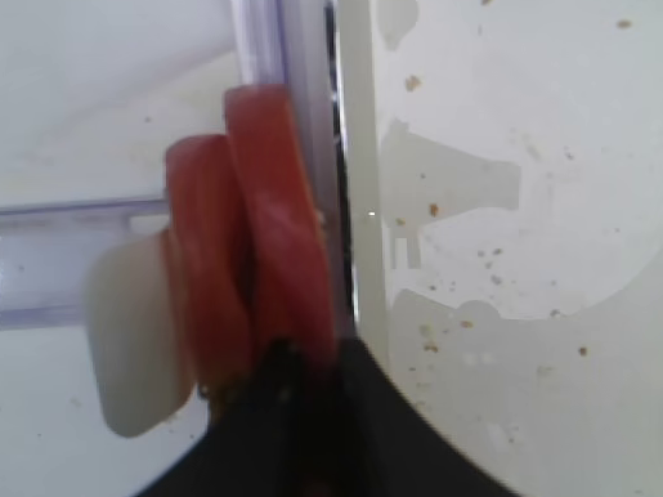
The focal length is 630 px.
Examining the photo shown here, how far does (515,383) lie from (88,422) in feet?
0.42

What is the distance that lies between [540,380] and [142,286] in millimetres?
118

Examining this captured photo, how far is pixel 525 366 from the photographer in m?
0.18

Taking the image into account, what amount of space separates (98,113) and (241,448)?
0.11 metres

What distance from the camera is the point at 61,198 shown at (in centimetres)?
16.9

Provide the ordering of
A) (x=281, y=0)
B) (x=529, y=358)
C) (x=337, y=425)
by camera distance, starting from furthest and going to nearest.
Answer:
(x=529, y=358), (x=281, y=0), (x=337, y=425)

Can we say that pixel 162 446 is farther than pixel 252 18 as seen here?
Yes

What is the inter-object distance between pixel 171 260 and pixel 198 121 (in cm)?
5.3

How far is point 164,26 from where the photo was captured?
154mm

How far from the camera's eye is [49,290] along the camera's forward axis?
177 millimetres

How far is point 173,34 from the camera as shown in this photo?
0.507 feet

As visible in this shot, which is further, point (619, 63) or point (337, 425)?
point (619, 63)

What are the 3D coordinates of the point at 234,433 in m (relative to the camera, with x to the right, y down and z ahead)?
(-0.013, 0.024, 0.083)

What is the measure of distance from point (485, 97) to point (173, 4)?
0.08m

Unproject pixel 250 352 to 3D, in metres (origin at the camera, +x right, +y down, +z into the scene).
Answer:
(-0.015, 0.020, 0.119)

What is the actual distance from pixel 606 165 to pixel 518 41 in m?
0.04

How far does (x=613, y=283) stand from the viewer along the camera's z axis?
0.17 metres

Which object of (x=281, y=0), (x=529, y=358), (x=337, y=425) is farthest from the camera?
(x=529, y=358)

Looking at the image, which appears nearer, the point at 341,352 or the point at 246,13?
the point at 341,352

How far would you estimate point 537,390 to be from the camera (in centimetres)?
18.3

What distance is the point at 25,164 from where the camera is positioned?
0.17m

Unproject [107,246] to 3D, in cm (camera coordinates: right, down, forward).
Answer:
(-6.2, -0.1, 17.3)

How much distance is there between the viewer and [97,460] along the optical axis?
0.20 meters
